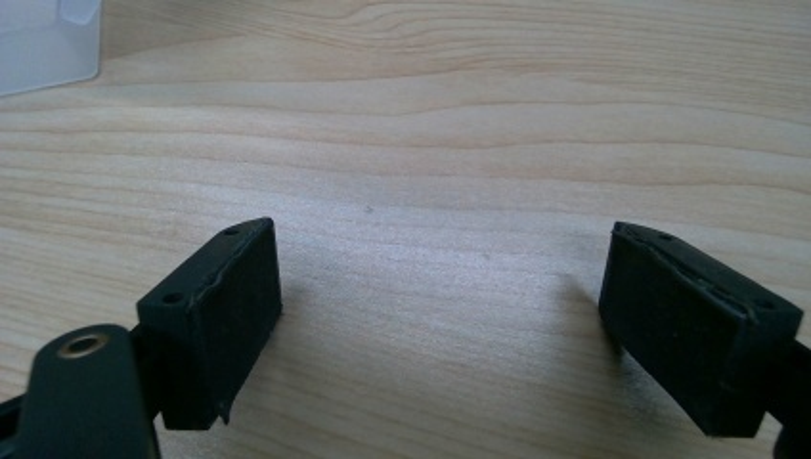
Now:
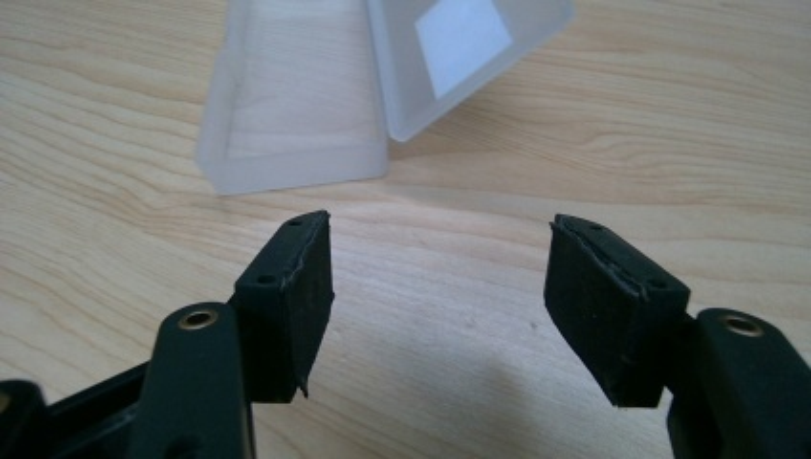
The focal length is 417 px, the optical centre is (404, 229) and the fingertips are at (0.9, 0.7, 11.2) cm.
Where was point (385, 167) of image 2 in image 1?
[97, 67]
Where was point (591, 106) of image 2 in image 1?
out of view
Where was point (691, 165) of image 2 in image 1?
[463, 29]
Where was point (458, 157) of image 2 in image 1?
[192, 47]
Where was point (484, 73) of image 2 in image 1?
out of view
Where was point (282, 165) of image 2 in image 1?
out of view
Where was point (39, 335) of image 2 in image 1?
out of view
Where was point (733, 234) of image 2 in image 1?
[494, 97]
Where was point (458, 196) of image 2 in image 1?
[184, 90]
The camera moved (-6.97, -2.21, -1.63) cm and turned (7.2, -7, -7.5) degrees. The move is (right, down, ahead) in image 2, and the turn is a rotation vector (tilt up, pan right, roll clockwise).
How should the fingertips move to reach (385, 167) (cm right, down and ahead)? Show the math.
In image 1: (97, 67)
Lens distortion: small
Corrected for the turn = (97, 67) rotated by (-7.2, 7, 7.5) degrees = (197, 103)
Shift in x = 197 − 385 = -188 px
Pixels from centre = 197 − 404 = -207 px
Depth = (focal length × move right − pixels from centre × move ahead) ÷ shift = (417 × (-6.97) − (-207) × (-1.63)) ÷ (-188) = (-2906.49 − 337.41) ÷ (-188) = -3243.9 ÷ (-188) = 17.3 cm
Right of the camera = (x − centre x) × depth ÷ focal length = (385 − 404) × 17.3 ÷ 417 = -0.8 cm
Down from the camera = (y − centre y) × depth ÷ focal length = (167 − 229) × 17.3 ÷ 417 = -2.6 cm
From the fingertips = (right, down, depth) − fingertips = (-0.8, -2.6, 17.3) − (0.9, 0.7, 11.2) = (-1.7, -3.3, 6.1) cm
Would the fingertips close on that exact spot? no
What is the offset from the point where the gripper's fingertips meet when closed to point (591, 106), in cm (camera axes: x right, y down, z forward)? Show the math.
In image 1: out of view, so can't triangulate
Depth by eye ≈ 19.0 cm
Right of the camera = (x − centre x) × depth ÷ focal length = (591 − 404) × 19.0 ÷ 417 = 8.5 cm
Down from the camera = (y − centre y) × depth ÷ focal length = (106 − 229) × 19.0 ÷ 417 = -5.6 cm
From the fingertips = (right, down, depth) − fingertips = (8.5, -5.6, 19.0) − (0.9, 0.7, 11.2) = (7.6, -6.3, 7.8) cm
Would the fingertips close on that exact spot? no
